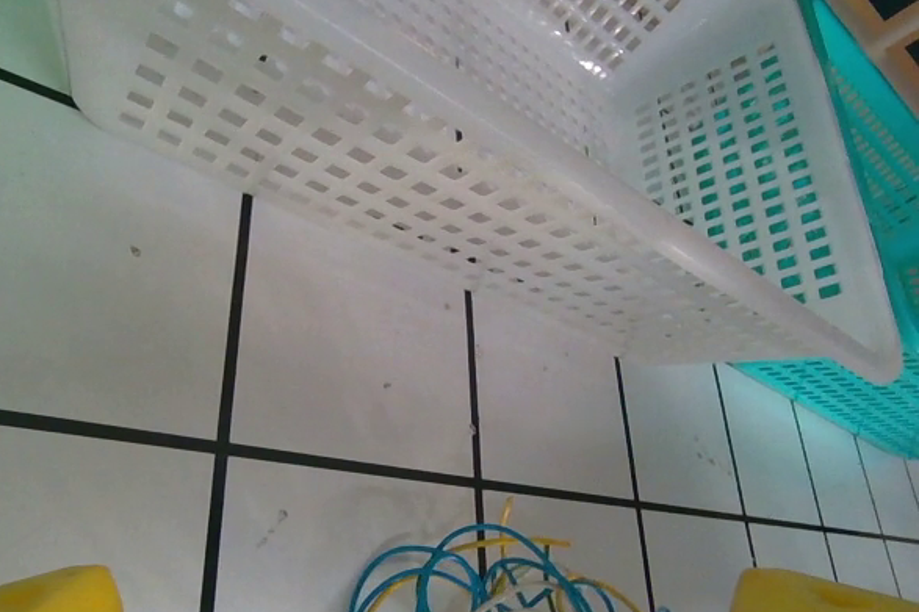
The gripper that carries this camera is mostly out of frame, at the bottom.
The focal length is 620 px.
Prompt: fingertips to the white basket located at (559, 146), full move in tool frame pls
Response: 3.0 cm to the right / 5.6 cm up / 7.7 cm forward

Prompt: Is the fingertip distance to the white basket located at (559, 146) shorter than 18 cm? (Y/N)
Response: Y

